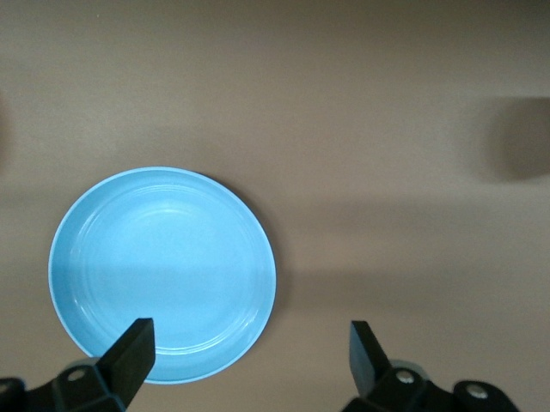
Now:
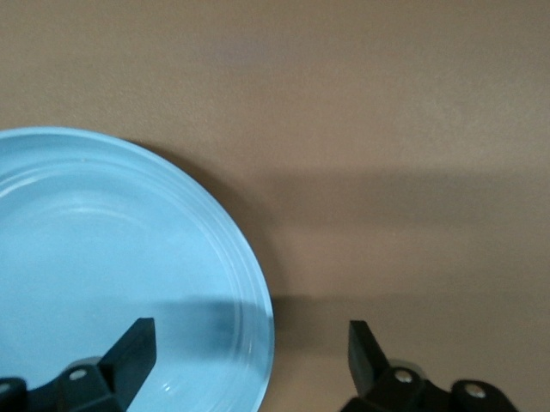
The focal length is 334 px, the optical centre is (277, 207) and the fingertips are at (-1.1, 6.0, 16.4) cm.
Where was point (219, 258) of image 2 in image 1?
[247, 244]
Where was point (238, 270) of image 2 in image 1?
[258, 252]
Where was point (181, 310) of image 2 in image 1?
[221, 272]
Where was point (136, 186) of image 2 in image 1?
[201, 199]
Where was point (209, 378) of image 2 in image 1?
[235, 312]
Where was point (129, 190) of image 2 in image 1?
[197, 201]
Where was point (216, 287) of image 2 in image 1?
[244, 261]
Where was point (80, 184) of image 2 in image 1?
[168, 196]
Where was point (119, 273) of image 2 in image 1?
[186, 248]
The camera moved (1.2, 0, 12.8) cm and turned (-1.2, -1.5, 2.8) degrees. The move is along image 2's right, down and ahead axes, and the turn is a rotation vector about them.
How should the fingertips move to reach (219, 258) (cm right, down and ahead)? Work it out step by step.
Match in image 1: (247, 244)
Lens distortion: small
Corrected for the turn = (247, 244) rotated by (1.2, 1.5, -2.8) degrees = (258, 238)
Parallax in x = 258 - 219 = 39 px
Pixels from centre = 258 - 277 = -19 px
Depth = (focal length × move right - pixels from centre × move ahead) / parallax = (334 × 1.2 - (-19) × 12.8) / 39 = (400.8 - (-243.2)) / 39 = 644 / 39 = 16.5 cm
Right of the camera = (x - centre x) × depth / focal length = (219 - 277) × 16.5 / 334 = -2.9 cm
Down from the camera = (y - centre y) × depth / focal length = (258 - 207) × 16.5 / 334 = 2.5 cm
Offset = (right, down, depth) - fingertips = (-2.9, 2.5, 16.5) - (-1.1, 6.0, 16.4) = (-1.8, -3.5, 0.1) cm
Between the fingers? no
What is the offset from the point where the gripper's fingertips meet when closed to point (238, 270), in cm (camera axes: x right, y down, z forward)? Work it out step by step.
Match in image 1: (258, 252)
Lens distortion: small
Corrected for the turn = (258, 252) rotated by (1.2, 1.5, -2.8) degrees = (269, 246)
Parallax in x = 269 - 238 = 31 px
Pixels from centre = 269 - 277 = -8 px
Depth = (focal length × move right - pixels from centre × move ahead) / parallax = (334 × 1.2 - (-8) × 12.8) / 31 = (400.8 - (-102.4)) / 31 = 503.2 / 31 = 16.2 cm
Right of the camera = (x - centre x) × depth / focal length = (238 - 277) × 16.2 / 334 = -1.9 cm
Down from the camera = (y - centre y) × depth / focal length = (270 - 207) × 16.2 / 334 = 3.1 cm
Offset = (right, down, depth) - fingertips = (-1.9, 3.1, 16.2) - (-1.1, 6.0, 16.4) = (-0.8, -2.9, -0.2) cm
Between the fingers? no
